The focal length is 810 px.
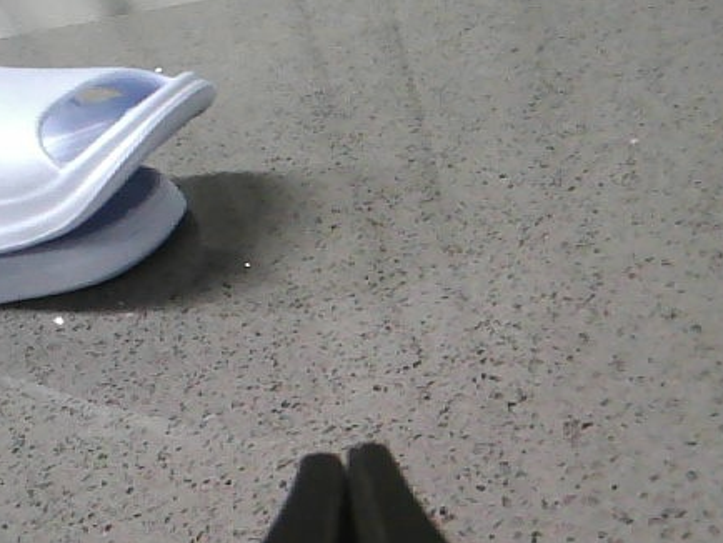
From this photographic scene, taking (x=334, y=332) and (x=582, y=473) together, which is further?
(x=334, y=332)

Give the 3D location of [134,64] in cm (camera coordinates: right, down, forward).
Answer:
(-16.4, -15.0, 59.3)

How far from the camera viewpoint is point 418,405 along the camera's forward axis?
253 mm

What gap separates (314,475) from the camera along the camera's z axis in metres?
0.103

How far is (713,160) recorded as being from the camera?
0.305 metres

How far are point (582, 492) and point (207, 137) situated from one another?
312 mm

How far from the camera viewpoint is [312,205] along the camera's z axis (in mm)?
367

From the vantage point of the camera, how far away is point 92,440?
28.7 cm

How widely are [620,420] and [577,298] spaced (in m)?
0.054

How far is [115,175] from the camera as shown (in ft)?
0.929

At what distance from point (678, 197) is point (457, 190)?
0.086 m

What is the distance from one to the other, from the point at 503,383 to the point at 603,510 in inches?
2.09

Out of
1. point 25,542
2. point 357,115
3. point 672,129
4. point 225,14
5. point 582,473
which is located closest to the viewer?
point 582,473

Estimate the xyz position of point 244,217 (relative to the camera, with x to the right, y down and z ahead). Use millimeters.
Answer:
(-54, -25, 376)

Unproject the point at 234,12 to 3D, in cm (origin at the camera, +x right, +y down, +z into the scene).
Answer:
(-9.5, -19.4, 61.6)

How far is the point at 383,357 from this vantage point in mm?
275

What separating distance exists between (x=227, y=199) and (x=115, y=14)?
1.304 feet

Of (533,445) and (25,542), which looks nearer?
(533,445)

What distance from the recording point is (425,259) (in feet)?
1.020

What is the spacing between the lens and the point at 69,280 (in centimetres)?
35.4

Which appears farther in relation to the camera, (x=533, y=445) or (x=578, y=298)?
(x=578, y=298)

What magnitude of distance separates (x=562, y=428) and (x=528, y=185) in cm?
12.6

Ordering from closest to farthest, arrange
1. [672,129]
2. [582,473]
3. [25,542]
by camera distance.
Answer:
[582,473]
[25,542]
[672,129]
